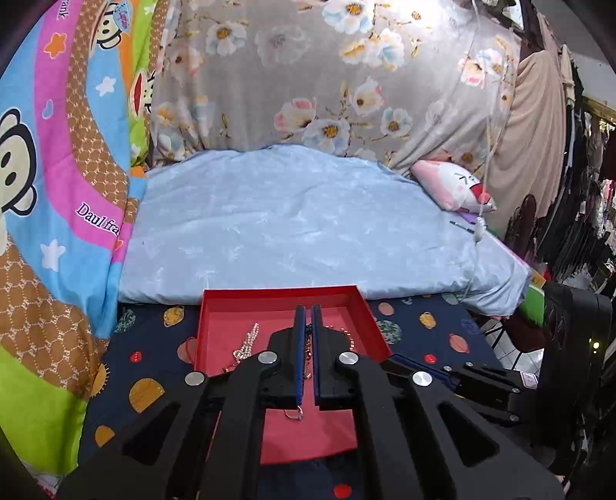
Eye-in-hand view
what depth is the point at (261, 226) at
Roughly 51 cm
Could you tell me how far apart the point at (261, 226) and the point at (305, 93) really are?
Roughly 69 cm
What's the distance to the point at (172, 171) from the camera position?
Roughly 70 cm
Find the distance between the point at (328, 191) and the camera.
Roughly 77 cm
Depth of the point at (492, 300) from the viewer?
Roughly 49 cm
